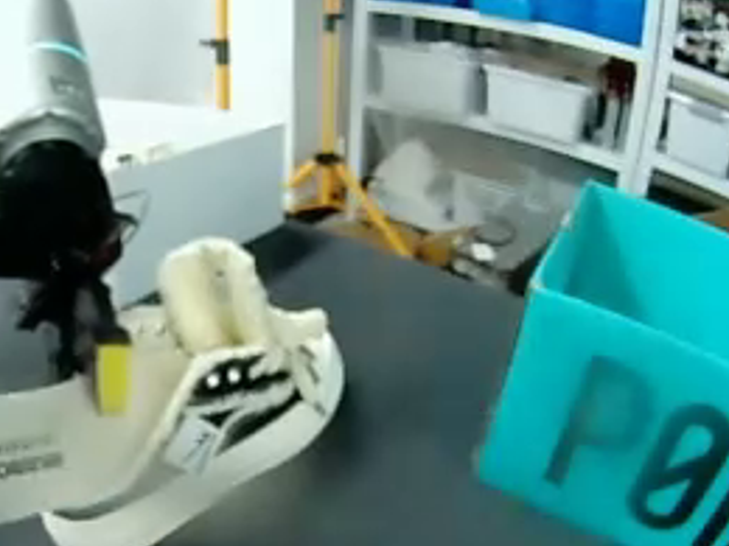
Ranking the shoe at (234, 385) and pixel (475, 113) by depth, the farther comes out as pixel (475, 113).
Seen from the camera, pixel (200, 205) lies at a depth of 25 in.
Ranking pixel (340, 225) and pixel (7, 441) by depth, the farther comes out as pixel (340, 225).
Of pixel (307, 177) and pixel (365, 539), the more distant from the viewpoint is pixel (307, 177).
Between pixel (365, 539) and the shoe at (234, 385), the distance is 5 in.
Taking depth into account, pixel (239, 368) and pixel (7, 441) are 6 in apart.
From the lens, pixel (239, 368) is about 14 in away.
